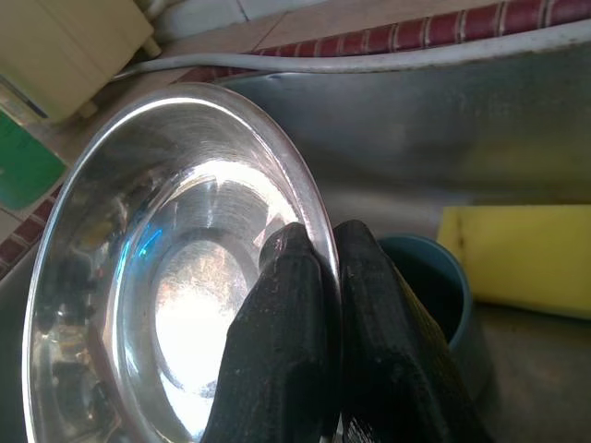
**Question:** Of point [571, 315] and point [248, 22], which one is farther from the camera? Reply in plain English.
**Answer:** Point [248, 22] is further.

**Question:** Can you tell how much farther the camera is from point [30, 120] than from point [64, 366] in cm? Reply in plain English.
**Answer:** Just about 18.0 centimeters.

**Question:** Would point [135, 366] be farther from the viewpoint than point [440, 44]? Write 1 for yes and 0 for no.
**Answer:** 0

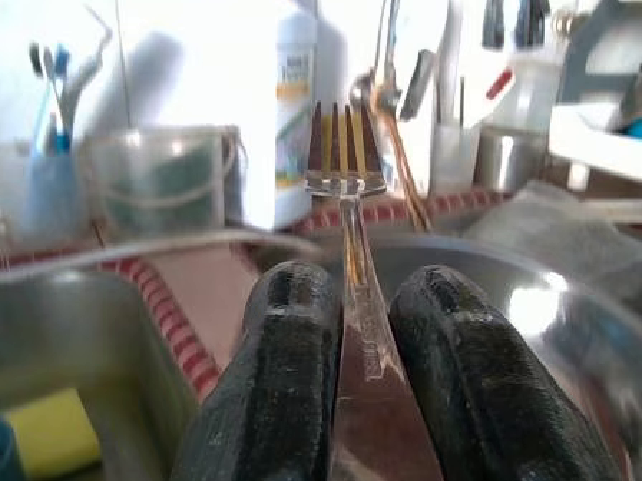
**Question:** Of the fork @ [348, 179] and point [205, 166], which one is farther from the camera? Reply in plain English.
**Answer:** Point [205, 166] is further.

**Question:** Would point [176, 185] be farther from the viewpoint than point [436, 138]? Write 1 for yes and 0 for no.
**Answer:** 0

